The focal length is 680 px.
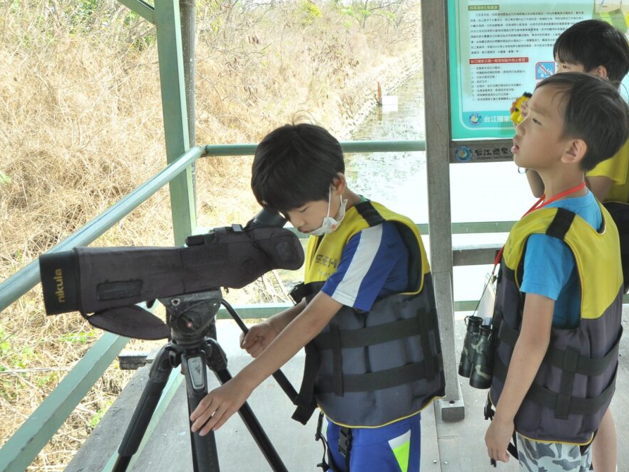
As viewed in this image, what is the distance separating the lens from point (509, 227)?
2.83 metres

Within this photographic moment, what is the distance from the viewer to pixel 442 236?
7.69 ft

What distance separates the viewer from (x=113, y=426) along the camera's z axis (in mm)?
2363

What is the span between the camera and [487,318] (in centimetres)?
157

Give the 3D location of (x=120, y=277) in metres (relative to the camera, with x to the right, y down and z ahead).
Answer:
(-0.30, 0.06, 1.05)

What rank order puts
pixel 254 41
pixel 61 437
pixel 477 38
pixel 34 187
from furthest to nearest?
pixel 254 41 > pixel 34 187 > pixel 61 437 > pixel 477 38

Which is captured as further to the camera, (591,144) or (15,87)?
(15,87)

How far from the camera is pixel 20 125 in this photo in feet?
19.2

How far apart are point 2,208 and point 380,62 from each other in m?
3.85

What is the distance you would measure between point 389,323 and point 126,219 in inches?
192

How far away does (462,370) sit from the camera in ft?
5.01

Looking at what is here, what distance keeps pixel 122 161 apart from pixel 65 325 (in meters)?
1.72

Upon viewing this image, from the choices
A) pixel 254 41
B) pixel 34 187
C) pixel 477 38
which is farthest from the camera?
pixel 254 41

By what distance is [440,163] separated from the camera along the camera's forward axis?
228cm

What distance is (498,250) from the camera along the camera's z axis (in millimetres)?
2341

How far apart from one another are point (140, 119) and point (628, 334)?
4.92m

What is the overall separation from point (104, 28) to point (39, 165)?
167 centimetres

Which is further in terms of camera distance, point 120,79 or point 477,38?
point 120,79

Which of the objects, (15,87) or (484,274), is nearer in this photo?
(484,274)

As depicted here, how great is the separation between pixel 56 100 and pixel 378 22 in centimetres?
325

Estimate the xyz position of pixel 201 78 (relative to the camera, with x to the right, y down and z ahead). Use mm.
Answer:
(-1148, -1594, 6872)

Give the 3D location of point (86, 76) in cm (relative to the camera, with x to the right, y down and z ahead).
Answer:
(-214, -150, 638)

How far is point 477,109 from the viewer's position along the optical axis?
2.29m
